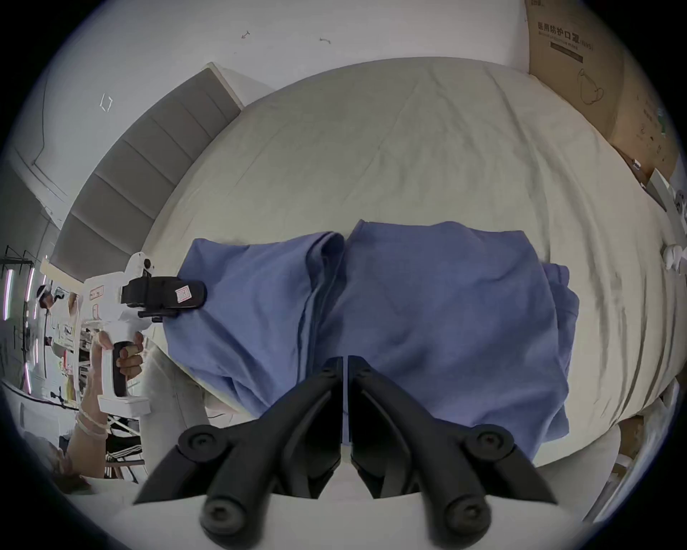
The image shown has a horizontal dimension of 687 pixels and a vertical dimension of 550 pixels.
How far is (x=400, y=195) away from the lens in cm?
20.3

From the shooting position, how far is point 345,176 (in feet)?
0.793

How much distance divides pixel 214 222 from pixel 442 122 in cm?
42.0

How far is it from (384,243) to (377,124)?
0.239 meters

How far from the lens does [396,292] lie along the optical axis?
0.552ft

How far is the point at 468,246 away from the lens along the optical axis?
0.160m

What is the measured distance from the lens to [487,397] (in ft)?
0.359

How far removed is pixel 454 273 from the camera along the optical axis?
15.6cm

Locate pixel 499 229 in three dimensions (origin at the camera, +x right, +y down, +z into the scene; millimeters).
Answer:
(150, -44, 155)

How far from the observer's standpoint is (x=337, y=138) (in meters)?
0.288

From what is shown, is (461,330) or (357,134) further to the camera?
(357,134)

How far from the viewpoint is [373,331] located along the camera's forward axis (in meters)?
0.159

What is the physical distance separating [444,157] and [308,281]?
0.725ft

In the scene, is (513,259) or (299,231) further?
(299,231)

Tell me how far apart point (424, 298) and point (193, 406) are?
384 mm

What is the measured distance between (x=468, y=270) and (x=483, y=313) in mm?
39

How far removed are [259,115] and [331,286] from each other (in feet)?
2.464

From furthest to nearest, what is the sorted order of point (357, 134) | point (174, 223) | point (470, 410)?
point (174, 223)
point (357, 134)
point (470, 410)

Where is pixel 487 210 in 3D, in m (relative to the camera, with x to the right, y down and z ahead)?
(0.146, -0.066, 0.165)

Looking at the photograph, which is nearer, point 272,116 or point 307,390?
point 307,390

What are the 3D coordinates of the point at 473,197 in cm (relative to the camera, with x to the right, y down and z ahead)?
(13.7, -8.2, 17.6)

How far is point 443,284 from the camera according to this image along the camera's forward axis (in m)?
0.157

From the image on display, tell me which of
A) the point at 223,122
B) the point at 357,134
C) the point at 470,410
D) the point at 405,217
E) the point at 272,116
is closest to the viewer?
the point at 470,410
